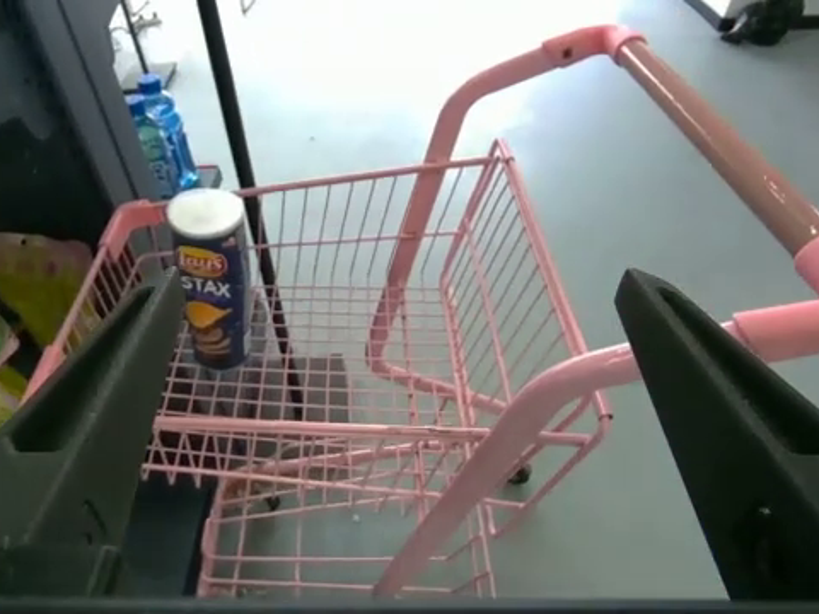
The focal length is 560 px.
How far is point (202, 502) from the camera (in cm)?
101.4
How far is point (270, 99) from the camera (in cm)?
249.0
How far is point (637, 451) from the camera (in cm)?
118.1
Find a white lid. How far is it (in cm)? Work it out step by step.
Pixel: (203, 210)
Edge pixels: (166, 213), (243, 213)
Apparent size = 243 - 166 = 77 px
Physical size ~ 6.9 cm
Depth = focal length * physical size / apparent size = 560 * 6.9 / 77 = 50.2 cm
